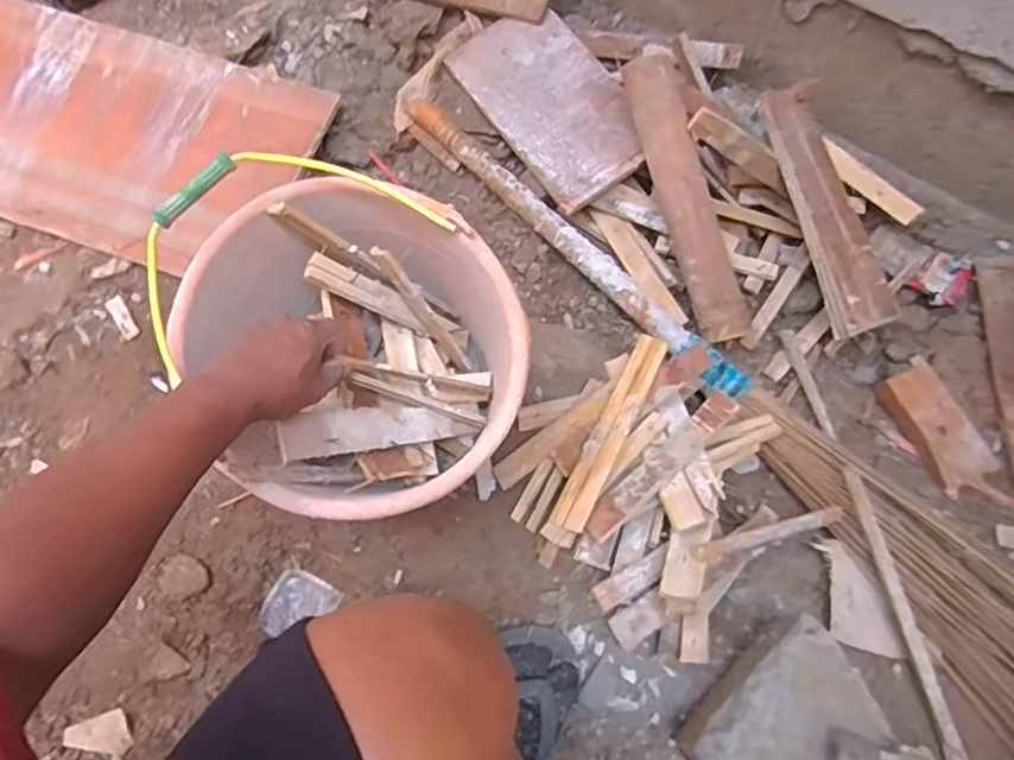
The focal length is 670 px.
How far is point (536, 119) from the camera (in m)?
0.894
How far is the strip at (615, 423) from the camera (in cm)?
71.4
